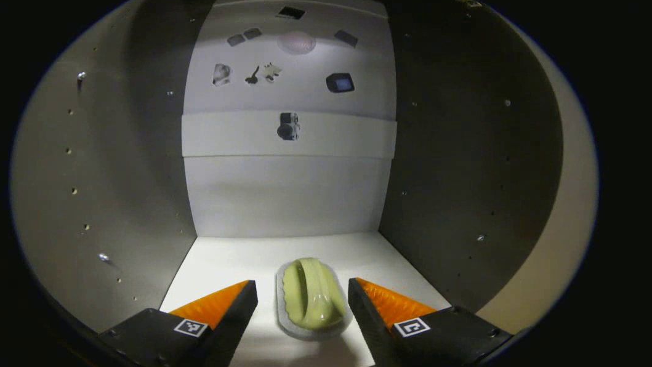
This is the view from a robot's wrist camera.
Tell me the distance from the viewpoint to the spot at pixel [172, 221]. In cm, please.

Around 20.9 cm.

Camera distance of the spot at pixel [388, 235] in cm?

Close to 34.7 cm.

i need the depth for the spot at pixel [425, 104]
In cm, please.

It's 24.2 cm away.

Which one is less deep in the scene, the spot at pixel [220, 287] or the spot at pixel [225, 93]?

I'd say the spot at pixel [220, 287].

